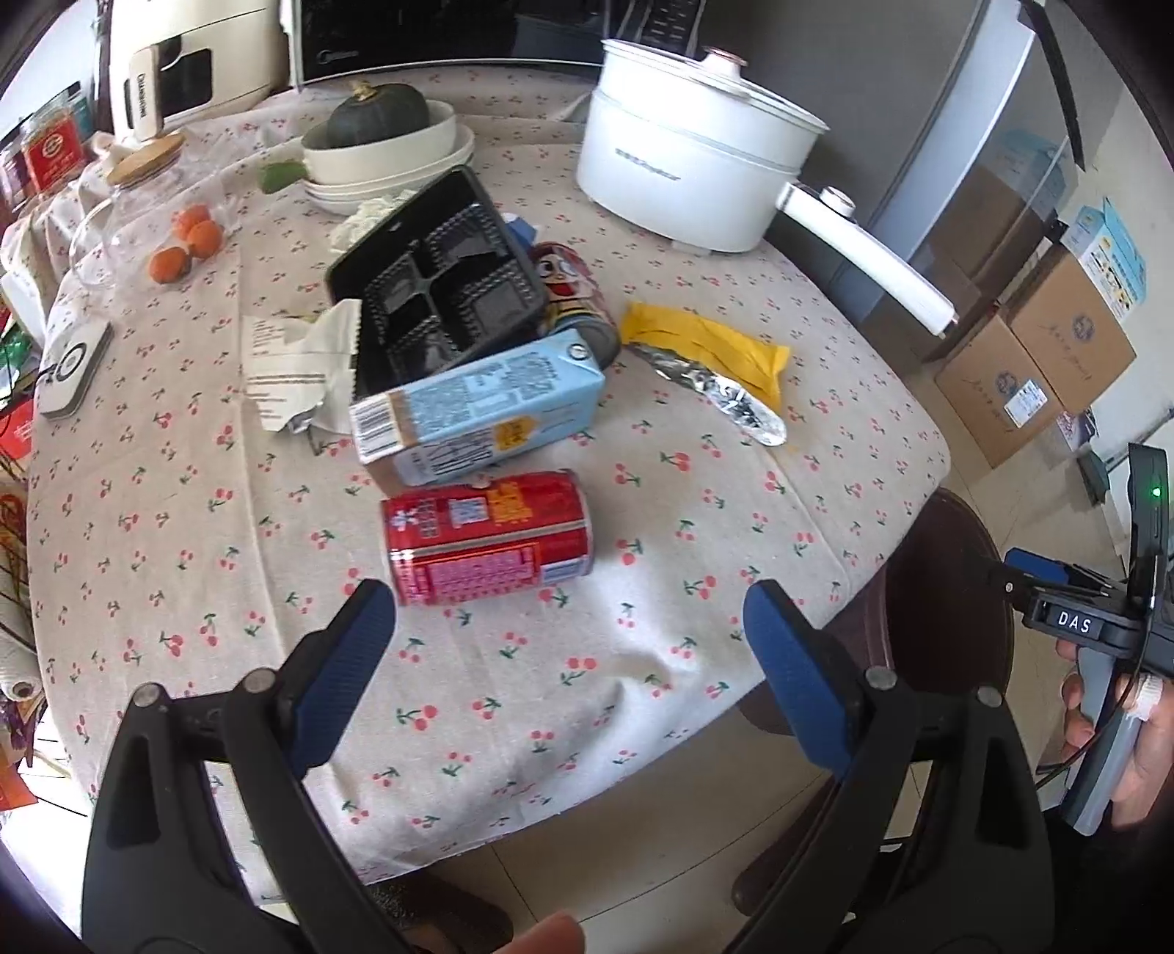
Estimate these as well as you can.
### Suppose this picture is shown in an ordinary, unmirrored preview. Does the cartoon-print can at 569,293 appear on the right or left side of the dark squash?
right

### Sorting the dark squash and the cartoon-print can at 569,293 by pixel row counted from the top, largest first, which ends up first in the list: the cartoon-print can at 569,293 or the dark squash?
the cartoon-print can

### To crop this photo so the yellow wrapper stays in but the red can at 487,537 is cut off, which side should I trim from, right or left?
left

### Which way, leftward or rightward in the camera's view, must the dark squash be slid to knock into the cartoon-print can at 569,293?
rightward

### Of the red can at 487,537 or the yellow wrapper, which one would someone be wrong to call the one on the right in this photo?
the red can

